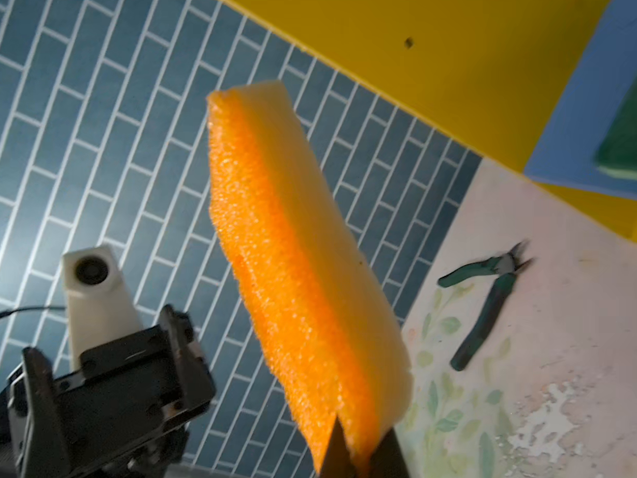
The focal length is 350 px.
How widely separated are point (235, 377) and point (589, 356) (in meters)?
0.598

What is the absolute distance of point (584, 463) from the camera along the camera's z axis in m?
0.279

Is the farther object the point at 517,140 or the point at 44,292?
the point at 44,292

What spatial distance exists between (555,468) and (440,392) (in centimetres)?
19.3

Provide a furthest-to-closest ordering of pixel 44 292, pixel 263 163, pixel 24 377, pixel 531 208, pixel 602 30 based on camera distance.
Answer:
pixel 44 292
pixel 531 208
pixel 602 30
pixel 24 377
pixel 263 163

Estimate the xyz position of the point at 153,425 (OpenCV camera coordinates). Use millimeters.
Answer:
(-99, 107, 232)

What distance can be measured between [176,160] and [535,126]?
0.536 meters

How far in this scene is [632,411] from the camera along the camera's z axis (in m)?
0.257

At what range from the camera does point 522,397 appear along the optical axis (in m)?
0.358

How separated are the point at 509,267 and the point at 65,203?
676mm

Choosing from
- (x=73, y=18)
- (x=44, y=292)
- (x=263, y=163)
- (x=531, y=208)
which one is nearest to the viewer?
(x=263, y=163)

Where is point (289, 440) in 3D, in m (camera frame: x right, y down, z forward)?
(-0.054, 0.396, 0.760)

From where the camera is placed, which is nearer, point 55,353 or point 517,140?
point 517,140

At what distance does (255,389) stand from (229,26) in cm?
61.7

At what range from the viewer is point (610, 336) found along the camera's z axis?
11.48 inches

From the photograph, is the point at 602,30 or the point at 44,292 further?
the point at 44,292

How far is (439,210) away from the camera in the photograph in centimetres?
67.8

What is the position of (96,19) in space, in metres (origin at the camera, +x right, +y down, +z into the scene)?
(-0.325, -0.306, 0.555)

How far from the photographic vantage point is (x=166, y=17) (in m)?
0.562

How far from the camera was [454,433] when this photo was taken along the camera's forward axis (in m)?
0.435

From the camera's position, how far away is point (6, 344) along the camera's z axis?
2.158 feet

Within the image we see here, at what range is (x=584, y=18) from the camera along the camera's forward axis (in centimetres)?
24.1

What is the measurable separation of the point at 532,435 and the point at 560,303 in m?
0.129
